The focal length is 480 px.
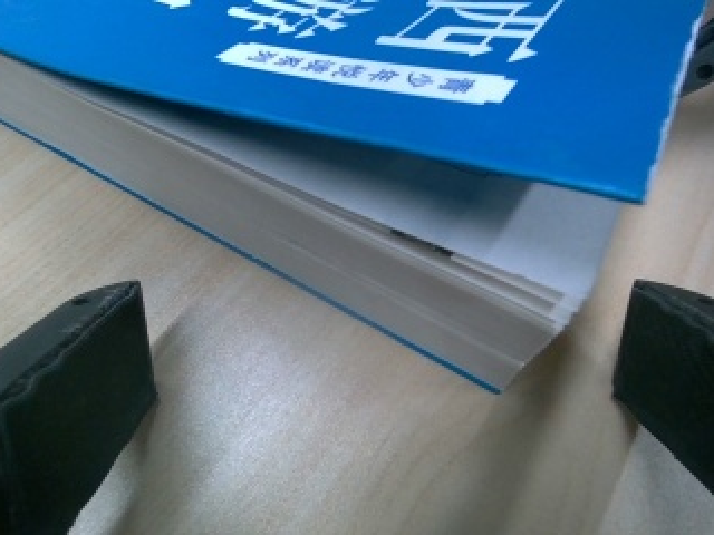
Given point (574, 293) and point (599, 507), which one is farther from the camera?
point (599, 507)

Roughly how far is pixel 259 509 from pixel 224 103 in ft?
0.23

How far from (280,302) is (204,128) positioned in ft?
0.14

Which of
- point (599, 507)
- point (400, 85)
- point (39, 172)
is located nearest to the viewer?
point (400, 85)

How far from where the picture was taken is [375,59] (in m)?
0.07

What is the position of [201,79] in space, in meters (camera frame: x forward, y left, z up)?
(0.076, 0.025, 0.030)

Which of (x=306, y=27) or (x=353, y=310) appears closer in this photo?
(x=306, y=27)

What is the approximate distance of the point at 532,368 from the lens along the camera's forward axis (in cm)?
10.3

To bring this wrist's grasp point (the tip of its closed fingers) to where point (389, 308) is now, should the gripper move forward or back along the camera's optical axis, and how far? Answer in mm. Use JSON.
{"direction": "back", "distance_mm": 18}

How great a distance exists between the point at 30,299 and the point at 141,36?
6.2cm

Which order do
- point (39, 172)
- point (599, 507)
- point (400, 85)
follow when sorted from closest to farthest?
point (400, 85)
point (599, 507)
point (39, 172)

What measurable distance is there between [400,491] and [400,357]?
0.03 meters

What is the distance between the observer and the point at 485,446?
0.10 metres

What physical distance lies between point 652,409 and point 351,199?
60 millimetres

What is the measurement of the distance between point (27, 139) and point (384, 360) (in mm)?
110

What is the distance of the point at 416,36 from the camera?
0.07 meters

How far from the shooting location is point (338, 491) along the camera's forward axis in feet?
0.30

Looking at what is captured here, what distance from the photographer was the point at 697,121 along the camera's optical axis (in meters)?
0.14

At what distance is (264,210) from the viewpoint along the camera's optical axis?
0.291 feet

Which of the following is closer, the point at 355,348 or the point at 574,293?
the point at 574,293

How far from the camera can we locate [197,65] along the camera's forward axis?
7.9 centimetres

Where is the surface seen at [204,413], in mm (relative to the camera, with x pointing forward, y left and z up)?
(95, 31, -29)

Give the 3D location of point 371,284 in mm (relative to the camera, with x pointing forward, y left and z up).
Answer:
(90, -3, -3)

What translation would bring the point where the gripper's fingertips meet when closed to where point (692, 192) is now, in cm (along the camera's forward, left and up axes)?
(1.3, -8.0, 2.5)

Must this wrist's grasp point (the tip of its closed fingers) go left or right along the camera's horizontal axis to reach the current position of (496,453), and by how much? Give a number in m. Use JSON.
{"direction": "right", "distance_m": 0.022}

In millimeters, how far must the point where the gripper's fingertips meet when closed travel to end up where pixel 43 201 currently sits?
86

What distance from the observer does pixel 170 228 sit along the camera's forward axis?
114 millimetres
